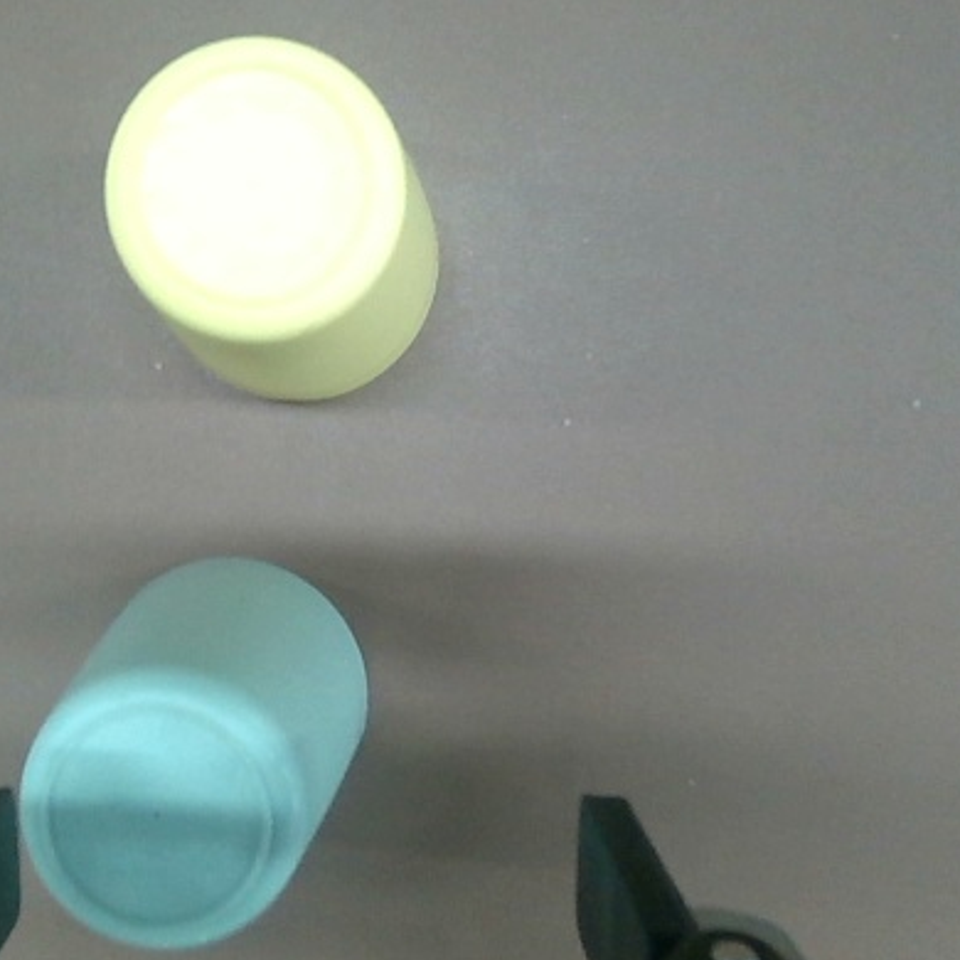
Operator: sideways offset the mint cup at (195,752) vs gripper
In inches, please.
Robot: Around 0.8 inches left.
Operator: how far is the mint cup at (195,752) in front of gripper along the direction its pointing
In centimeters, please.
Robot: Still 1.2 centimeters.
